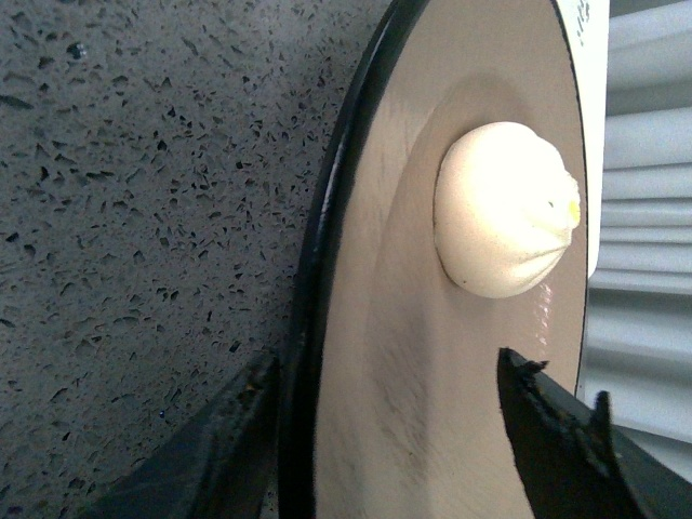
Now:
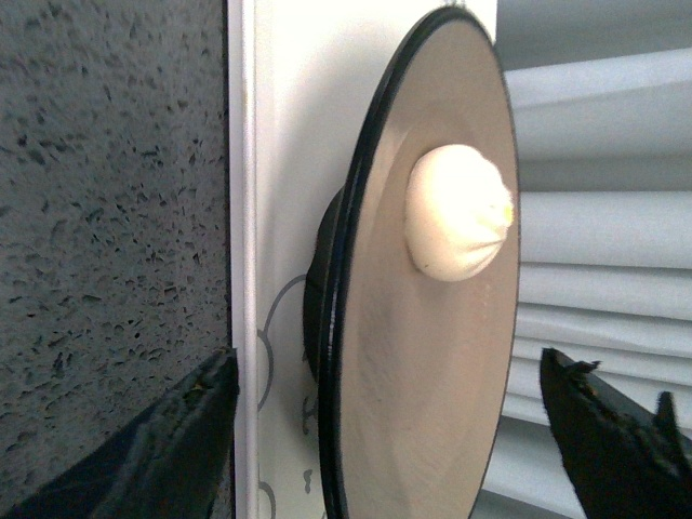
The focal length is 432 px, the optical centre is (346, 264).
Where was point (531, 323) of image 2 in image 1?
[637, 214]
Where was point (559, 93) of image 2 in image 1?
[661, 31]
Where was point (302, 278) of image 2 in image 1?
hidden
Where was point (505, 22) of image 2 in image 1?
out of view
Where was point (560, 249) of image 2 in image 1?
[662, 153]
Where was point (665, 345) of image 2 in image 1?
out of view
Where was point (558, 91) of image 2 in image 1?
[660, 29]
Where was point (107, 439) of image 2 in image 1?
on the gripper
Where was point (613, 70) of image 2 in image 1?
out of view
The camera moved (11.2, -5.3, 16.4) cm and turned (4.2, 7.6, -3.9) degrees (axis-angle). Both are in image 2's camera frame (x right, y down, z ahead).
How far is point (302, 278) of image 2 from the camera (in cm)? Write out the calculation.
Match in image 1: hidden, so can't triangulate
Depth ≈ 16.0 cm
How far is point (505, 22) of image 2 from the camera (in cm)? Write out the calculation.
Match in image 1: out of view, so can't triangulate
Depth ≈ 39.2 cm
